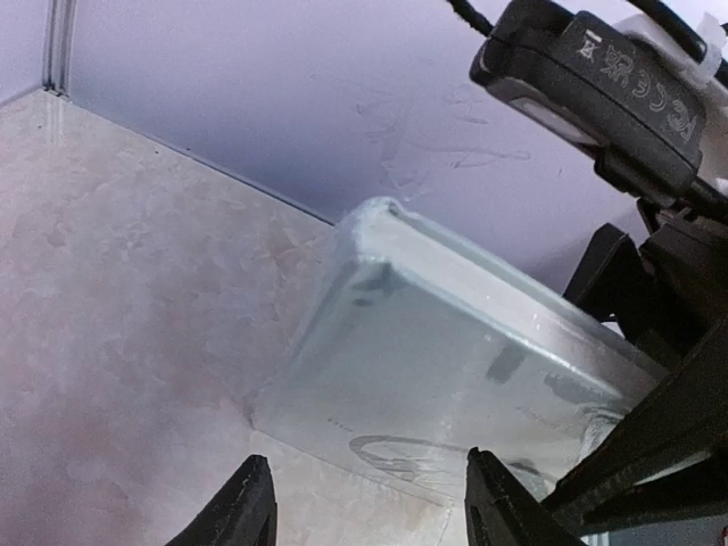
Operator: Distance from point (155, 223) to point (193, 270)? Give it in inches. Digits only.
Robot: 2.5
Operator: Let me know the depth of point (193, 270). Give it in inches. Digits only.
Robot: 12.1
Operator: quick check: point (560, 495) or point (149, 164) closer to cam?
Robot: point (560, 495)
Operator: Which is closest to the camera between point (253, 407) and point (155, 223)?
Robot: point (253, 407)
